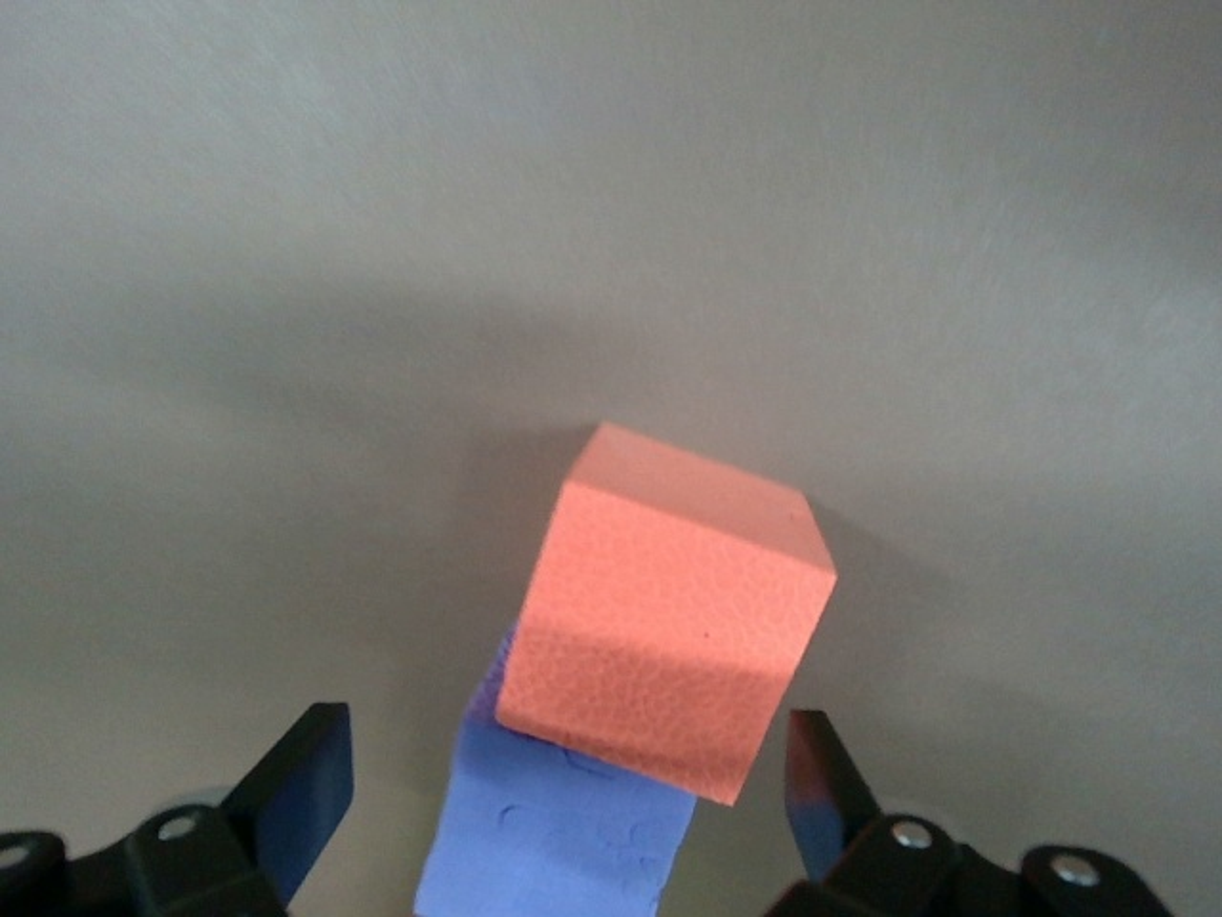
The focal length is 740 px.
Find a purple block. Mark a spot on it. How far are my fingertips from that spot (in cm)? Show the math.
Where the fingertips would meet: at (570, 746), depth ≈ 16.4 cm
Purple block: at (556, 841), depth ≈ 17.2 cm
Forward = object depth - fingertip depth = 17.2 - 16.4 = 0.8 cm
Right of the fingertips ≈ -0.4 cm
Down from the fingertips ≈ 2.5 cm
Distance = √(forward² + right² + down²) = √(0.8² + (-0.4)² + 2.5²) = 2.7 cm
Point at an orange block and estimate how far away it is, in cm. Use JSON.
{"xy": [669, 612], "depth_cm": 14.7}
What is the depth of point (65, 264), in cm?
21.5
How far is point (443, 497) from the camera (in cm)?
21.8
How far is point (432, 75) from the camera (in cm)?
19.1
